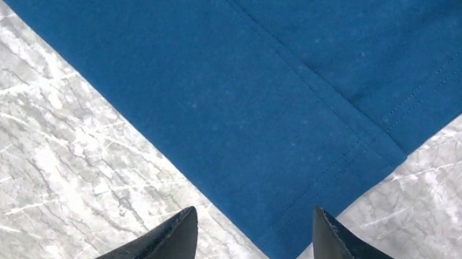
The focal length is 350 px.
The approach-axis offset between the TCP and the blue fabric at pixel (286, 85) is 7.9 centimetres.
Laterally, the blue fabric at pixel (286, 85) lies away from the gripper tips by 1.7 centimetres to the right.
